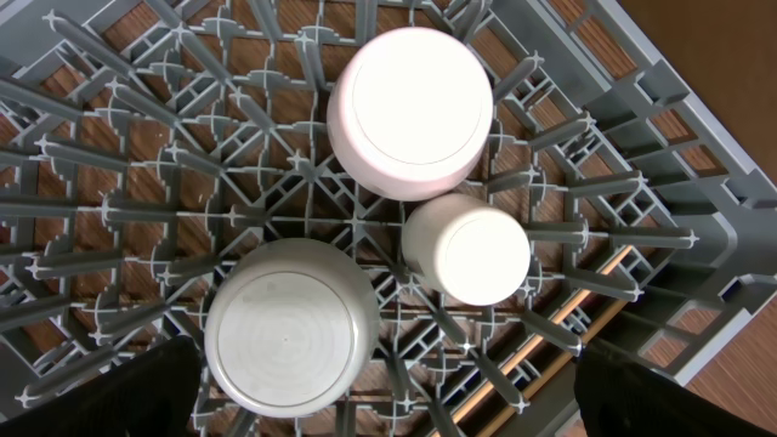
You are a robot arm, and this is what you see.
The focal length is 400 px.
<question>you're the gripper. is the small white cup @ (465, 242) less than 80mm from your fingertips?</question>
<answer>No</answer>
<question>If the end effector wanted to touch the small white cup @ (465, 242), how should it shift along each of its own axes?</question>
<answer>43mm to the right, then 38mm down, then 124mm forward</answer>
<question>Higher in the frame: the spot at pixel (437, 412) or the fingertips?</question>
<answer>The fingertips</answer>
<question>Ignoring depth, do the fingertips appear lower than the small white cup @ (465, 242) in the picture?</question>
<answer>Yes</answer>
